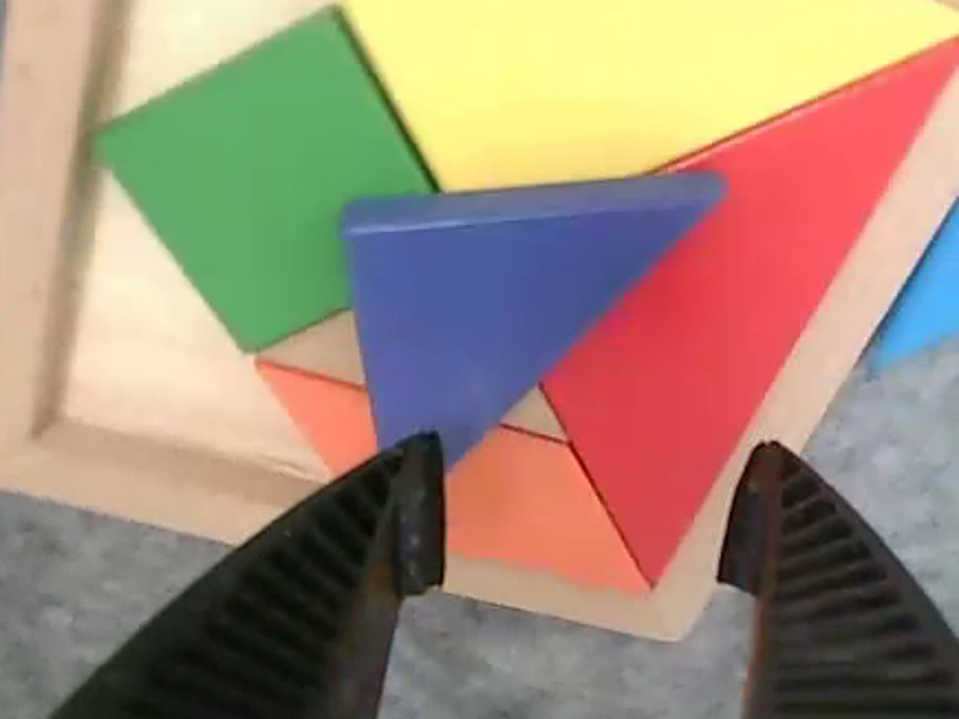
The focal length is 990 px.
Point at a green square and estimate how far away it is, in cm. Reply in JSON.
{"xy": [248, 190], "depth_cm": 13.4}
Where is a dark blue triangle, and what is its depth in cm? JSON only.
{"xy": [479, 287], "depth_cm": 13.4}
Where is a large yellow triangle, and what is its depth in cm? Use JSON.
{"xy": [567, 1], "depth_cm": 12.4}
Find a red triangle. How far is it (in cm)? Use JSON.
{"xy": [744, 312], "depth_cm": 14.7}
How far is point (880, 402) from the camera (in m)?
0.17
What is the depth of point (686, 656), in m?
0.20
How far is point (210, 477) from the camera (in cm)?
16.2
